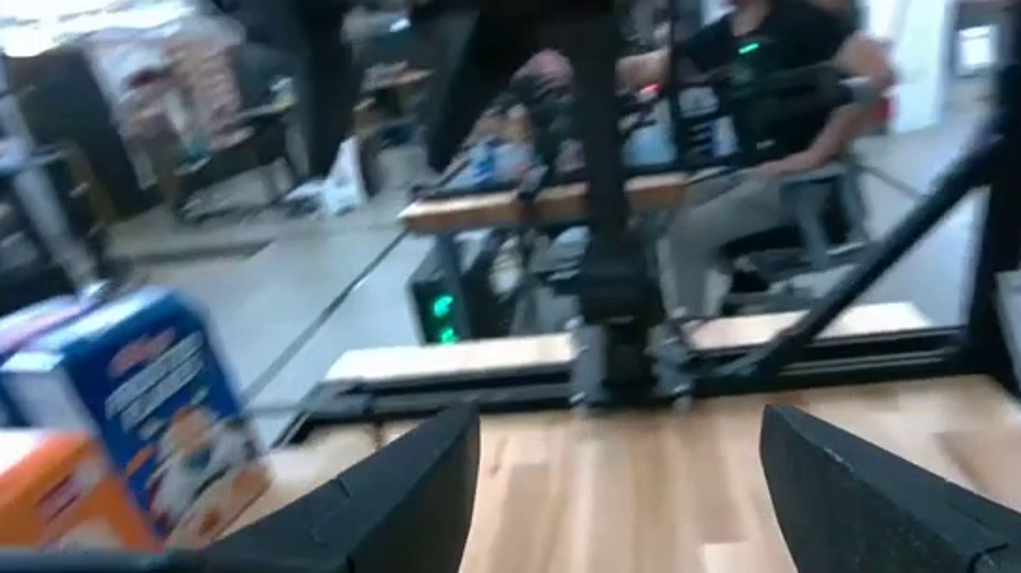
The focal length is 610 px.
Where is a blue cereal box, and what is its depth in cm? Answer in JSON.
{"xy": [122, 379], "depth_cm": 27.7}
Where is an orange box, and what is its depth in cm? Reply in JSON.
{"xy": [51, 500], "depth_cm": 17.8}
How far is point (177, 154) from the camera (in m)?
5.08
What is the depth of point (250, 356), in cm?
307.9
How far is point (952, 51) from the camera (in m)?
5.16
